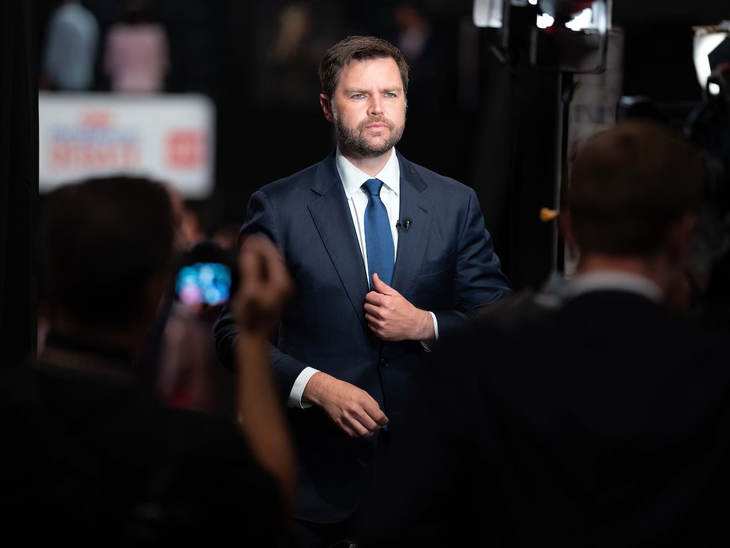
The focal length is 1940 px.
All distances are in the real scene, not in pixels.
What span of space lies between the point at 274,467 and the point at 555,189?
7.14m

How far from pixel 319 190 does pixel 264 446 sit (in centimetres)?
239

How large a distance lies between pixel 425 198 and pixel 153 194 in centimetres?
248

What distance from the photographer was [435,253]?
4.94 m

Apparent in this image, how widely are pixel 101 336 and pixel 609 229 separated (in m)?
0.69

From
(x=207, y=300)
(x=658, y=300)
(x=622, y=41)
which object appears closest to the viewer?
(x=658, y=300)

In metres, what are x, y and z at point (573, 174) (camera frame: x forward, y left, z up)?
(2.68, -0.29, 0.14)

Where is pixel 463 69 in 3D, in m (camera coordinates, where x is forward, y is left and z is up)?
(14.00, -0.71, 1.48)

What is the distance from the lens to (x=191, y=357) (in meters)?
9.29

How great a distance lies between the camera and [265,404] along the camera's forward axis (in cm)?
267

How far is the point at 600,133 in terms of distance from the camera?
2.70 metres

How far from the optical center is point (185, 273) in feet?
10.2

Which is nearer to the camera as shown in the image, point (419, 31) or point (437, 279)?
point (437, 279)

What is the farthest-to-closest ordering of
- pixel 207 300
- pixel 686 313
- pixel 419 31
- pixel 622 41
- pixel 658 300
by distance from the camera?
1. pixel 419 31
2. pixel 622 41
3. pixel 207 300
4. pixel 686 313
5. pixel 658 300

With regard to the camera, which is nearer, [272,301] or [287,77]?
[272,301]

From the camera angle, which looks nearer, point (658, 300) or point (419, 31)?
point (658, 300)

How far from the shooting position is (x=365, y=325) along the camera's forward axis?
4.81m

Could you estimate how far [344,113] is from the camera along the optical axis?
195 inches

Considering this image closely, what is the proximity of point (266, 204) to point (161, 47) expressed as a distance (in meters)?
9.98

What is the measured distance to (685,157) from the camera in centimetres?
261

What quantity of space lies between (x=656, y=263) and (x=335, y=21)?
43.3 feet

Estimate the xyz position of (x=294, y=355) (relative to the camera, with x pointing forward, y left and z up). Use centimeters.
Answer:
(486, 18, -20)

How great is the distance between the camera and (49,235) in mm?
2542
